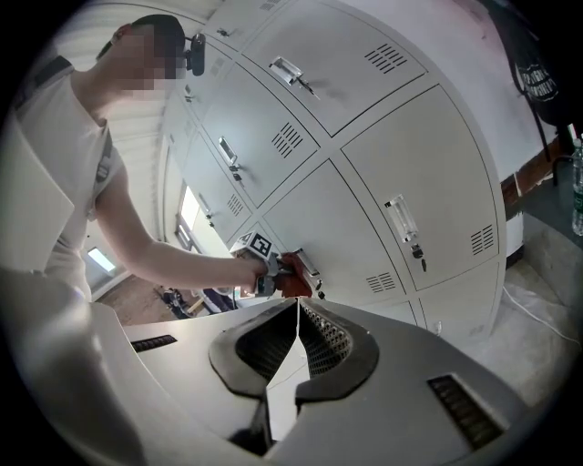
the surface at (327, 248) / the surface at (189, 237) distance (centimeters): 325.6
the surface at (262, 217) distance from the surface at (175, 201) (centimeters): 279.6
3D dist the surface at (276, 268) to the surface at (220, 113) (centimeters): 46.9
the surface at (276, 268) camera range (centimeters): 33.3
